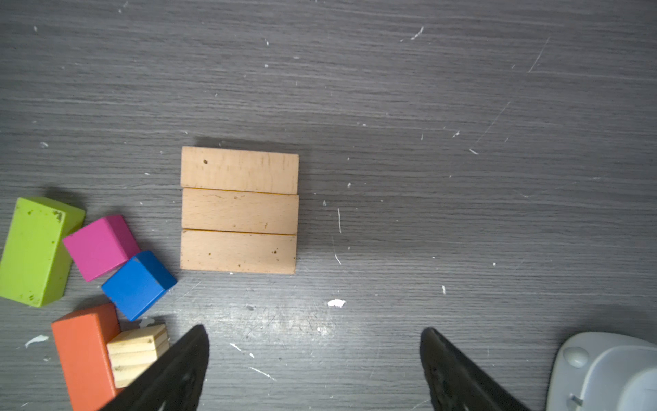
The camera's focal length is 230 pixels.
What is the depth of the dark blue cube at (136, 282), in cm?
14.4
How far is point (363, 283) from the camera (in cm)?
16.8
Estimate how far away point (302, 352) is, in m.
0.17
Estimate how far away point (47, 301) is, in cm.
15.3
